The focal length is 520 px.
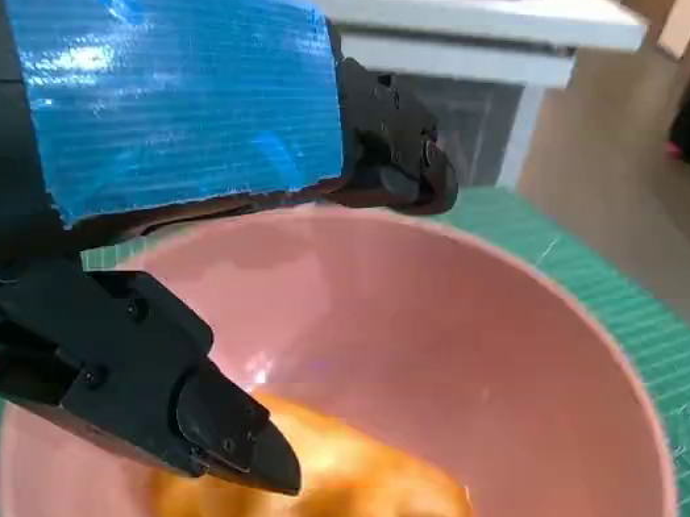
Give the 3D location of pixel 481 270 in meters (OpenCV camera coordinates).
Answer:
(0.062, 0.005, 0.237)

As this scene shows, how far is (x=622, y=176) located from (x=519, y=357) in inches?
83.47

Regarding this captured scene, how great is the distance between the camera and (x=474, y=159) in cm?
143.6

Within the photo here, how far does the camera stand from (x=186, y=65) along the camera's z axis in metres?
0.063

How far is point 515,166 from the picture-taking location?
1.387m

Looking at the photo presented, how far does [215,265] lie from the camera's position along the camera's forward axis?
0.738ft

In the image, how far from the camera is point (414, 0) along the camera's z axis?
3.218 feet

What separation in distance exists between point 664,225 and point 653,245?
0.526 feet

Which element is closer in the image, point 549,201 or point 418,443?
point 418,443

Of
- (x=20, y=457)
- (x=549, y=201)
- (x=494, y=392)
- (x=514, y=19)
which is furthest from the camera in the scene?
(x=549, y=201)

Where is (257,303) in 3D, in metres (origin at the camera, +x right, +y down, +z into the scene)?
(-0.041, 0.021, 0.242)

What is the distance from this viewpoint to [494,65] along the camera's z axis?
1043mm

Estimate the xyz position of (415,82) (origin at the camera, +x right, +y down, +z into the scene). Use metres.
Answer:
(0.183, -0.456, 1.335)

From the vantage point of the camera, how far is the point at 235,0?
0.068 metres

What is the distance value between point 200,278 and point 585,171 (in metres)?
2.137

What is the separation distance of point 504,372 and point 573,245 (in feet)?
0.731

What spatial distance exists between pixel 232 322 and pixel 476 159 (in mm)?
1304

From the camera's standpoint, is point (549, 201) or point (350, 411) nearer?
point (350, 411)

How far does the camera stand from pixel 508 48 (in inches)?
40.55

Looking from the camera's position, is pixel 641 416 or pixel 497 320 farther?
pixel 497 320

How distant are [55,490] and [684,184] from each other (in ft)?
7.859

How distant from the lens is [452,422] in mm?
239

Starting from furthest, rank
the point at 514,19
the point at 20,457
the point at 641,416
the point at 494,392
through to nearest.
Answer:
the point at 514,19 > the point at 494,392 > the point at 641,416 > the point at 20,457
